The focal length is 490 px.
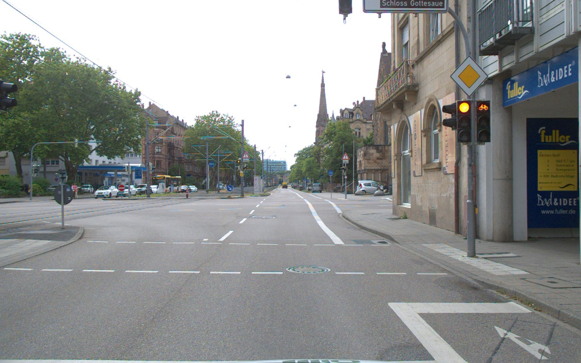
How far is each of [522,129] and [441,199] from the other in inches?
144

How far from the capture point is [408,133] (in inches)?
785

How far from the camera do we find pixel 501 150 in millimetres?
12158

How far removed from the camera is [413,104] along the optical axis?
18.4 meters

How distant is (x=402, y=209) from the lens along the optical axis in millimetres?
20233

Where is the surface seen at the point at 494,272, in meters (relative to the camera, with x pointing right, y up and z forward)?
(3.35, -1.50, 8.23)

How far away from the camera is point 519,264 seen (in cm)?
882

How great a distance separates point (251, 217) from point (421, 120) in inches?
350

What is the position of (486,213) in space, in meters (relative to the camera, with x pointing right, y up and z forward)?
(4.84, -0.84, 12.38)

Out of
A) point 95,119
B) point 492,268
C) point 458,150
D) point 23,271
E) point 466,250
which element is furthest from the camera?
point 95,119

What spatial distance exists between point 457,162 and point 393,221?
5279 millimetres

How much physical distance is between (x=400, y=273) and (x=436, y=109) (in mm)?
9347

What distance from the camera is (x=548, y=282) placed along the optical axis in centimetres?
713

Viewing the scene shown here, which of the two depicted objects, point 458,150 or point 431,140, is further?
point 431,140

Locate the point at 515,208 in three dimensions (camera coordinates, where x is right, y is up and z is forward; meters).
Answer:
(5.54, -0.72, 12.30)

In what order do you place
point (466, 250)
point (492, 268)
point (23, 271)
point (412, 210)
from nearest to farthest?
point (23, 271) → point (492, 268) → point (466, 250) → point (412, 210)

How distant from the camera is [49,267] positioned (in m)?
8.26

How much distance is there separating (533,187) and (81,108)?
66.5 metres

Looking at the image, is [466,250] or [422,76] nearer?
[466,250]

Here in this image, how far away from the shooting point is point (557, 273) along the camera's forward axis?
7.82m

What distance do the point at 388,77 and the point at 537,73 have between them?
33.4 feet

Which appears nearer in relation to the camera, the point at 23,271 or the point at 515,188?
the point at 23,271

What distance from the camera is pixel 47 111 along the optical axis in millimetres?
65169
